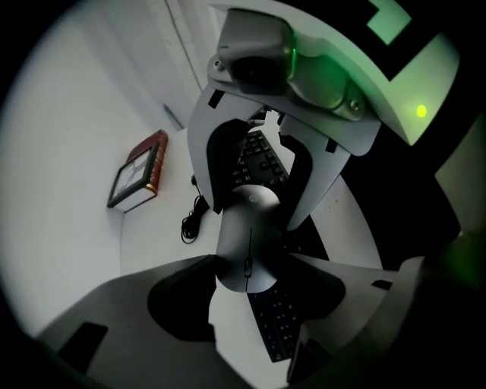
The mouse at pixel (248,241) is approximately 0.045m in width.
